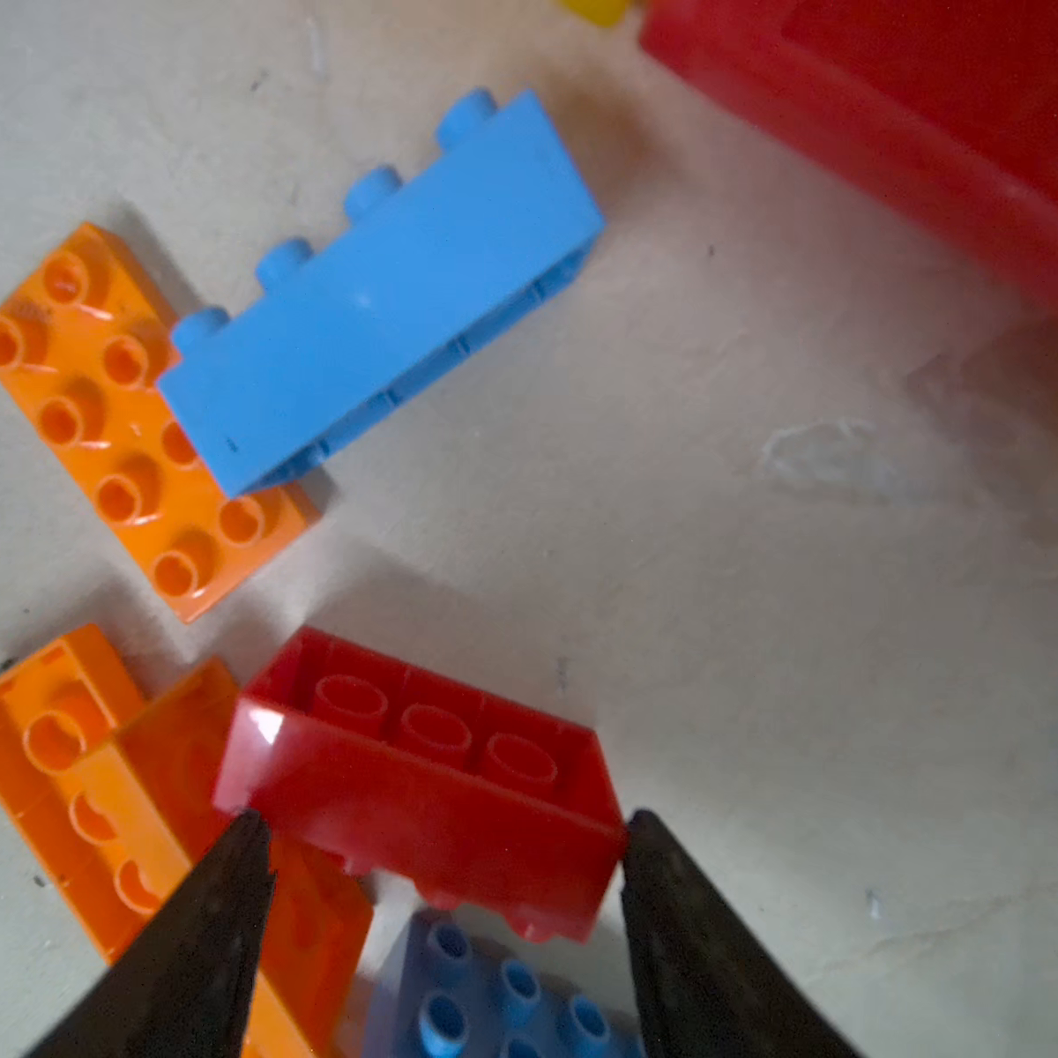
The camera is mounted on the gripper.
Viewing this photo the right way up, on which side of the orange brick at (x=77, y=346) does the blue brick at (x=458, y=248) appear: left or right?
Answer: right
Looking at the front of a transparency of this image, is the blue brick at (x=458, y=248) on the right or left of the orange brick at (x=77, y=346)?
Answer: right
